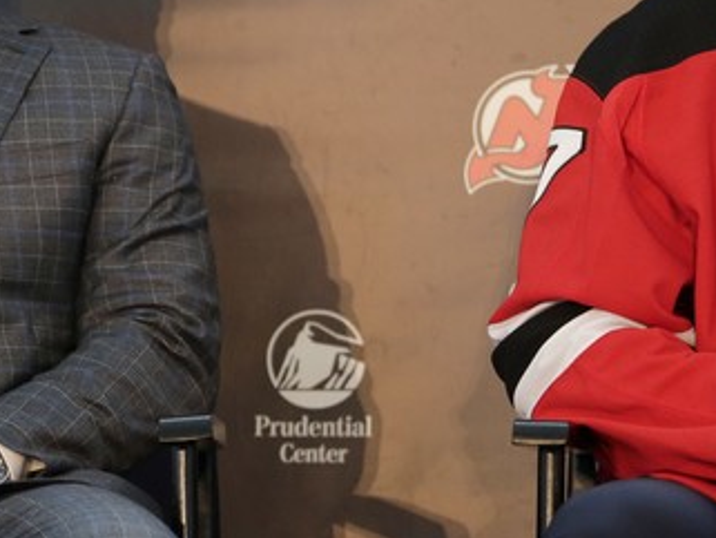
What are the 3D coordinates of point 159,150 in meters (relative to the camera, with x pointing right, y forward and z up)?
(-0.28, 6.51, 0.17)

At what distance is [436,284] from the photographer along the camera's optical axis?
288 inches

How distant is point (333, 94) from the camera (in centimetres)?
737

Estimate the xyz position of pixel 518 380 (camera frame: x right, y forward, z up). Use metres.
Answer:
(0.20, 5.74, -0.14)

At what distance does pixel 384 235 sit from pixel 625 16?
125cm

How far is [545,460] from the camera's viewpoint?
5612 millimetres

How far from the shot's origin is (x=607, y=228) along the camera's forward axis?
5.80 meters

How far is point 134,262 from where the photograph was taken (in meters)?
6.34

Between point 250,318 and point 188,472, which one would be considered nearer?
point 188,472

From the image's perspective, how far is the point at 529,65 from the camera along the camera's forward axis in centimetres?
731

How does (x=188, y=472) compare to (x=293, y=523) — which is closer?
(x=188, y=472)

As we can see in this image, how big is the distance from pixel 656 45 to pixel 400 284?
53.8 inches

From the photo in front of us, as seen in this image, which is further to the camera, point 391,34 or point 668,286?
point 391,34

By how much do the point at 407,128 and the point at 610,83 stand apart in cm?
133

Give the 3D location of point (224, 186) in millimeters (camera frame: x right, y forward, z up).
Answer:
(-212, 7386, 131)

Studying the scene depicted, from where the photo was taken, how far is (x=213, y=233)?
24.2ft

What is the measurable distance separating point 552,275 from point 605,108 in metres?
0.33

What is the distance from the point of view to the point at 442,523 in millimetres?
7253

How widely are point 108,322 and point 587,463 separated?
890 millimetres

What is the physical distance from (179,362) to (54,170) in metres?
0.38

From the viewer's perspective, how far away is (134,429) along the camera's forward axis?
6.04m
